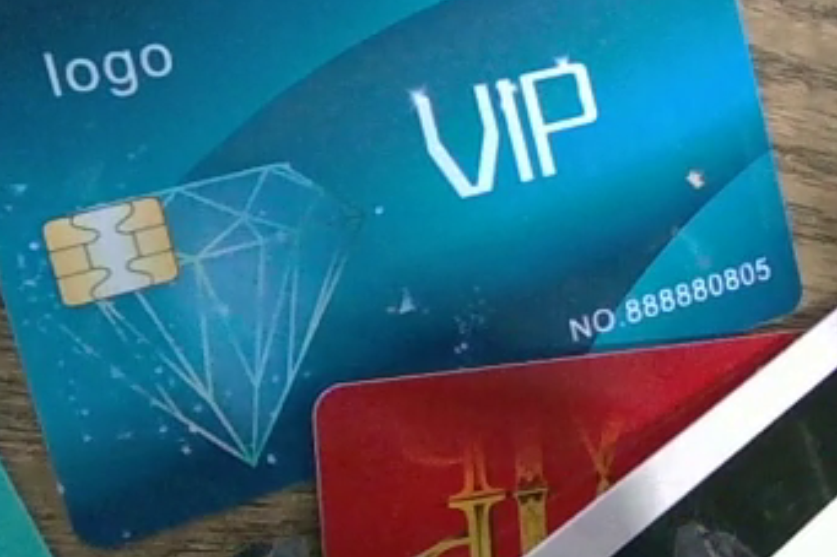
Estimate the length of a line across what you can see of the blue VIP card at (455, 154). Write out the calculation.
Real span ~ 8.6 cm
Opposite edges: (0, 283), (753, 70)
Span in the image = sqrt((753 - 0)**2 + (283 - 70)**2) = 783 px
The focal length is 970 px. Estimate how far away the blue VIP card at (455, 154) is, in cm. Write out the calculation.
Depth = focal length * real span / span in the image = 970 * 8.6 / 783 = 10.7 cm
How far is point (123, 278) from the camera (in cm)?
9.3
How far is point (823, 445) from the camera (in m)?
0.115
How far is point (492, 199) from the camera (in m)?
0.105
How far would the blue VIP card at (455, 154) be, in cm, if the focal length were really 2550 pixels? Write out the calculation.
Depth = focal length * real span / span in the image = 2550 * 8.6 / 783 = 28.0 cm
